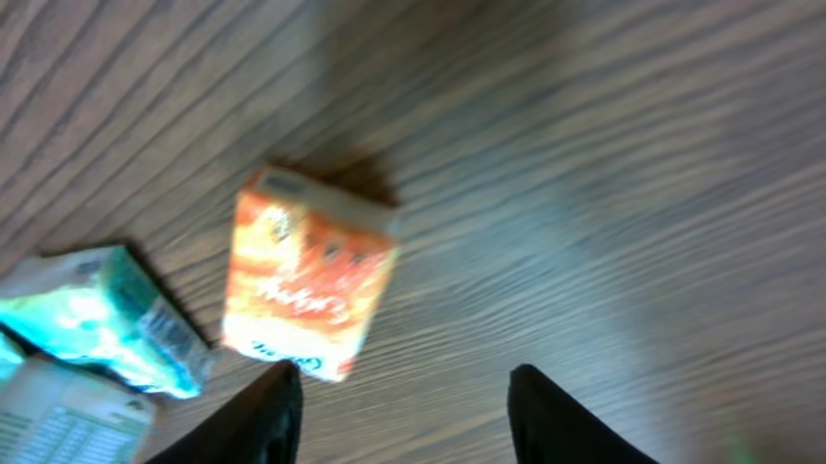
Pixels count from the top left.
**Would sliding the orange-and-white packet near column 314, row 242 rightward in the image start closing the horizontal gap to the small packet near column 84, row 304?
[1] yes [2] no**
2

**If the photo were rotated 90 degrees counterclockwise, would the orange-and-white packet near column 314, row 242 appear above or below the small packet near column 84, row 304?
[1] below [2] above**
2

